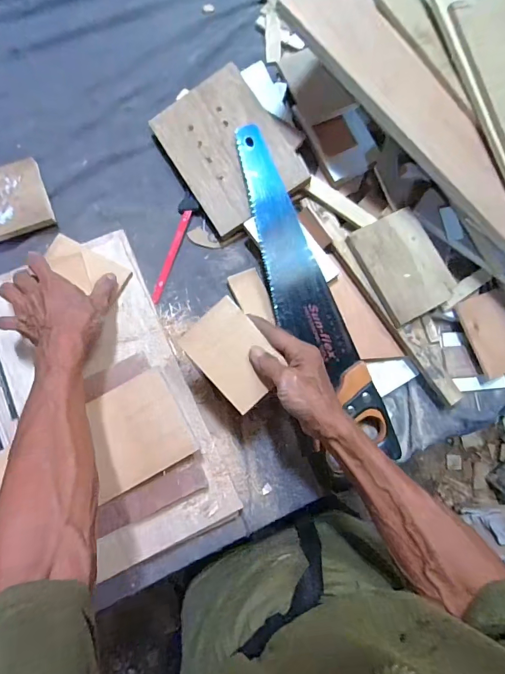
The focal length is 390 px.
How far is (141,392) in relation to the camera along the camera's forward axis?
18.80 inches

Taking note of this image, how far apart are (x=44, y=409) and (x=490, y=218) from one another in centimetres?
57.1

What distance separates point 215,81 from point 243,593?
678mm

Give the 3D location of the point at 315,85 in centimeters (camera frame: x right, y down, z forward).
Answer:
(9.5, -38.0, 59.2)

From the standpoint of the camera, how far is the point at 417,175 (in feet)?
1.771

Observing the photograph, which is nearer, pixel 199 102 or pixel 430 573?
pixel 430 573

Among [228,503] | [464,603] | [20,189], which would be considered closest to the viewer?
[464,603]

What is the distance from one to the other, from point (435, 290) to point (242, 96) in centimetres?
39.0

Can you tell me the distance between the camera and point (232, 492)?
503 mm

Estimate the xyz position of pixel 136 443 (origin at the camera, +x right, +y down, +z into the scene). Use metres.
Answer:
(-0.141, 0.129, 0.471)

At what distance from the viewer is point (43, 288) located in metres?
0.442

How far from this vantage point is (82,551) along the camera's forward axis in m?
0.291

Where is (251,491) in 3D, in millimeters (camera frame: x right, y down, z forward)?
(-2, 206, 518)

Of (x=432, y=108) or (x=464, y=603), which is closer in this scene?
(x=464, y=603)

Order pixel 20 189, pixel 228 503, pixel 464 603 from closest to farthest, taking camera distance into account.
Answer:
1. pixel 464 603
2. pixel 228 503
3. pixel 20 189

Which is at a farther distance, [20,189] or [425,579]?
[20,189]

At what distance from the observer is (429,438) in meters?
0.549

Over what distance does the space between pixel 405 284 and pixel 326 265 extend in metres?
0.108

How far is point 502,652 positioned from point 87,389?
1.513 ft

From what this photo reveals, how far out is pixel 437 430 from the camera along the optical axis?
550 mm

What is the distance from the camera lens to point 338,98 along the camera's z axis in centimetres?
58.2

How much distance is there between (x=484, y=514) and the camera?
1.195m

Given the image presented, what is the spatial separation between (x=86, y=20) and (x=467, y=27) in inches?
23.80
